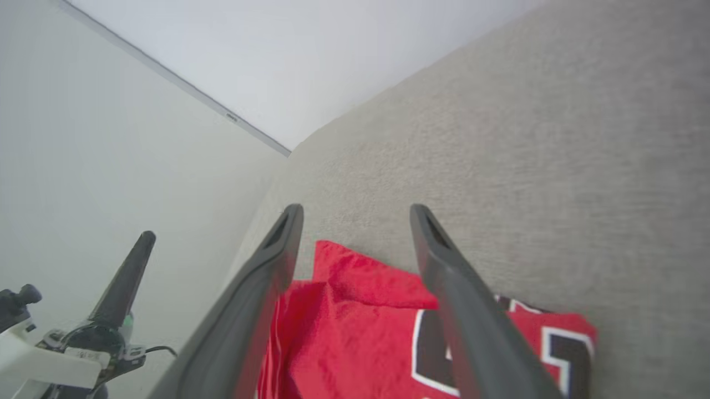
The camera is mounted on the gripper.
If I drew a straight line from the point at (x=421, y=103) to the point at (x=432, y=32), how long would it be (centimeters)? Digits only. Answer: 27.2
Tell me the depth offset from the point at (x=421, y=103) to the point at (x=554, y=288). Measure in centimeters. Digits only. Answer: -19.0
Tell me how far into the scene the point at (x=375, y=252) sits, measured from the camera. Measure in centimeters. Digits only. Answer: 25.3
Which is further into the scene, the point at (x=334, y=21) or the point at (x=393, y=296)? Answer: point at (x=334, y=21)
